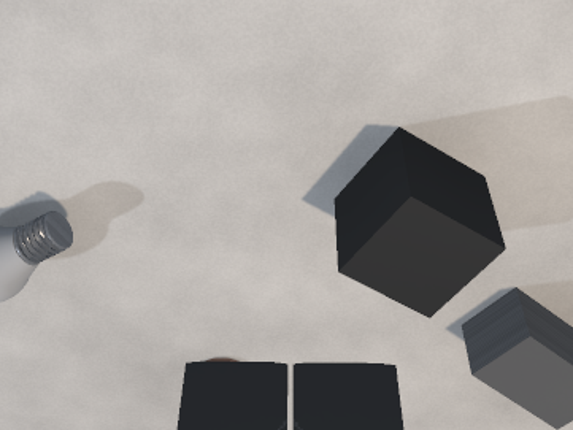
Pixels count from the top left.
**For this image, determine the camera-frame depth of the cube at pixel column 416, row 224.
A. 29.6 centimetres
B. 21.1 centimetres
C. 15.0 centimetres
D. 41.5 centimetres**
B

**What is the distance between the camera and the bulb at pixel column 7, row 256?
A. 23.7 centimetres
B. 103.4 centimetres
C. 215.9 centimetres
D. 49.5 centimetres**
A

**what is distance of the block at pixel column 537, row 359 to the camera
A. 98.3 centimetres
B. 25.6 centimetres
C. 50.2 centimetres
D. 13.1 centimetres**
B

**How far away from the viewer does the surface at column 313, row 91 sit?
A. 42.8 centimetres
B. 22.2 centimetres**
B

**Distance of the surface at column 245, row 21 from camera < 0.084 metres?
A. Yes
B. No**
B

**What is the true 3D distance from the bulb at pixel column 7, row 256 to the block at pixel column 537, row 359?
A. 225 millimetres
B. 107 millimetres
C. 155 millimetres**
C

